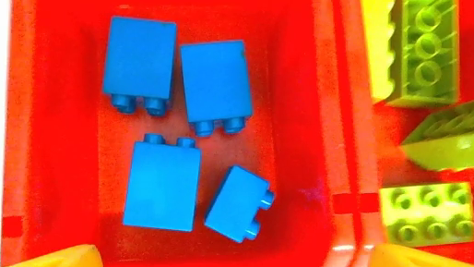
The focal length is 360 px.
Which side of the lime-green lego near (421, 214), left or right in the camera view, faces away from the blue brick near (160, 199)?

right

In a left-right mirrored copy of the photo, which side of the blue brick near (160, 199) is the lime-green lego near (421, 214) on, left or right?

left

